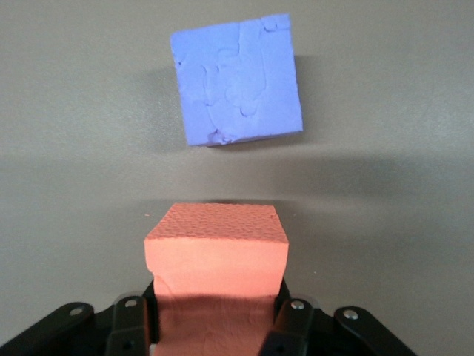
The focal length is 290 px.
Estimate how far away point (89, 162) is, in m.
0.214
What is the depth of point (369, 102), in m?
0.200
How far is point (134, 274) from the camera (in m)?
0.223
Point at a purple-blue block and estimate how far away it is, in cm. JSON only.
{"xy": [235, 72], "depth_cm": 14.6}
